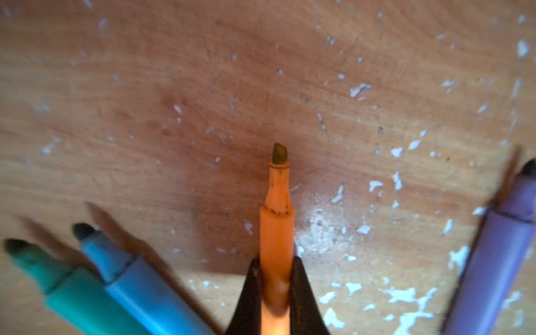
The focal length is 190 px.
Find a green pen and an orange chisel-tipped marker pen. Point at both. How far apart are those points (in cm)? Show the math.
Green pen: pixel (75, 293), depth ~ 8.2 cm
Orange chisel-tipped marker pen: pixel (278, 297), depth ~ 7.0 cm
Offset across the image ~ 8.8 cm
Depth offset = 8.2 - 7.0 = 1.2 cm
Distance = sqrt(offset across the image**2 + depth offset**2) = sqrt(8.8**2 + 1.2**2) = 8.9 cm
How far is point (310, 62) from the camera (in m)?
0.073
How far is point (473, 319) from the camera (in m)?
0.103
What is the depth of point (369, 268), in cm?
10.3
